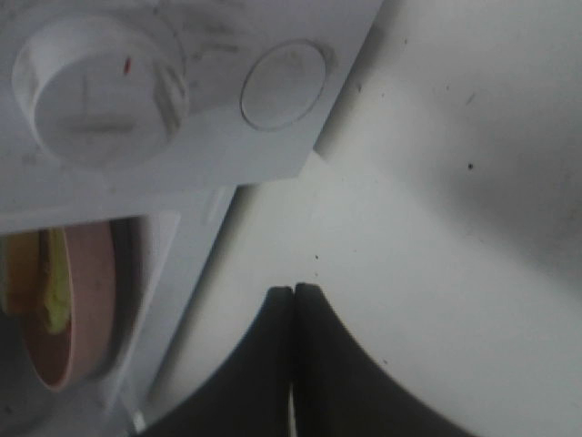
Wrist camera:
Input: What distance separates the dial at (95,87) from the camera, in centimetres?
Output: approx. 10.1 cm
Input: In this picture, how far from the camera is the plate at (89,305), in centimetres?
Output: approx. 25.3 cm
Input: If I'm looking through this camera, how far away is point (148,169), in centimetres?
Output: approx. 14.8 cm
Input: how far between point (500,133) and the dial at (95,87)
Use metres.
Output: approx. 0.122 m
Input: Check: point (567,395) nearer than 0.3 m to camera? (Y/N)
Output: Y
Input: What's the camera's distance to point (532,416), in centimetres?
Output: approx. 15.4 cm
